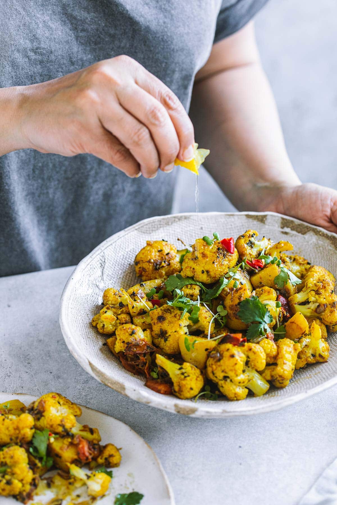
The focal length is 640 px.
What's the cauliflower floret at (x=237, y=369)'s width? about 4.6 centimetres
Camera distance of the cauliflower floret at (x=237, y=369)? about 50.6 centimetres
Can the hand, opened 4 centimetres, get around the lemon wedge? Answer yes or no. yes
